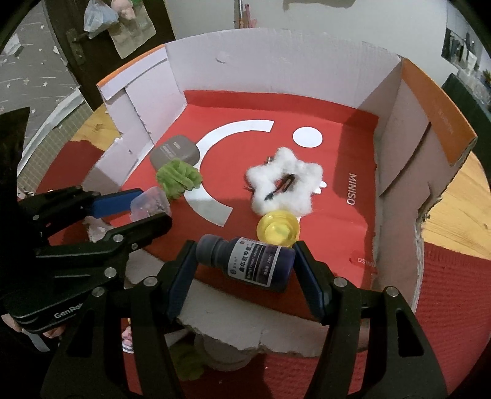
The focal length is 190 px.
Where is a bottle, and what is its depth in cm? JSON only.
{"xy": [264, 265], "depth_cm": 9.3}
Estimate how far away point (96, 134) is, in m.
0.30
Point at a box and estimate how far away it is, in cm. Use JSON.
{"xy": [396, 140], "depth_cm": 12.8}
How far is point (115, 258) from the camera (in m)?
0.08
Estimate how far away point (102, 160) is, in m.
0.16
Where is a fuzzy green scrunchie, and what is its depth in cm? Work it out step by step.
Position in the image: (176, 178)
Edges: (169, 162), (186, 190)
Size in pixels = sqrt((186 - 169)^2 + (190 - 162)^2) = 33 px
Physical size: about 3.0 cm
Depth = focal length * physical size / size in pixels = 190 * 3.0 / 33 = 17.3 cm
